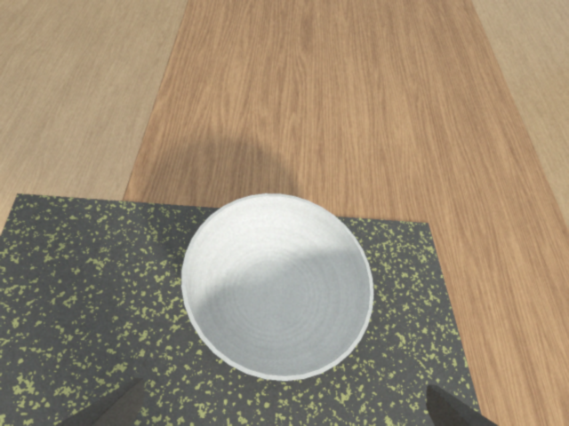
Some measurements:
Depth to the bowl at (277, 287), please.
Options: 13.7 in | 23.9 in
13.7 in
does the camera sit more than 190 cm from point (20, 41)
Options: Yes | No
No
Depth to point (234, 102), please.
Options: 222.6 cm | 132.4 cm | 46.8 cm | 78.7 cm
46.8 cm
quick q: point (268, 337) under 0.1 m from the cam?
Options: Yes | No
No
